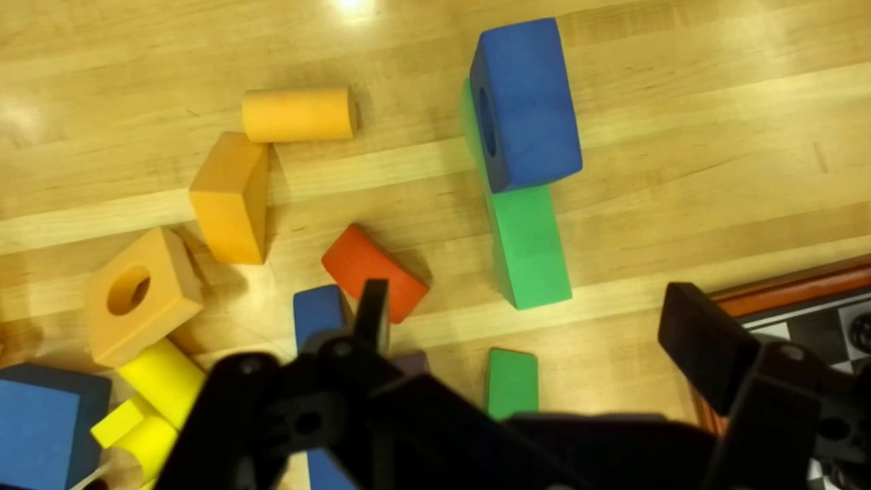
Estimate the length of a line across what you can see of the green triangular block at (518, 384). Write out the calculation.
True span: about 3.8 cm
Endpoints: (486, 384), (537, 384)
Span in pixels = 537 - 486 = 51 px
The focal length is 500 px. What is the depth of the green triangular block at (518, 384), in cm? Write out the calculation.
Distance = focal length * true span / span in pixels = 500 * 3.8 / 51 = 37.3 cm
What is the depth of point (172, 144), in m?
0.39
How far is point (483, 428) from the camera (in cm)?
8.3
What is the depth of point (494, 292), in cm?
39.1
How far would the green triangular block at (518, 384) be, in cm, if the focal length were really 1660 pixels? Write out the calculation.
Distance = focal length * true span / span in pixels = 1660 * 3.8 / 51 = 123.7 cm
